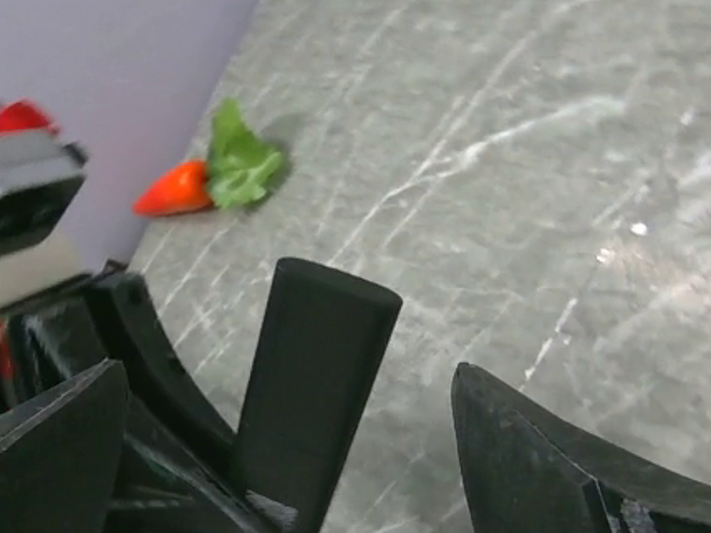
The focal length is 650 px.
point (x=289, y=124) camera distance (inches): 22
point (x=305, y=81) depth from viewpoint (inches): 23
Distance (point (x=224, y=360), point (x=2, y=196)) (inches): 13
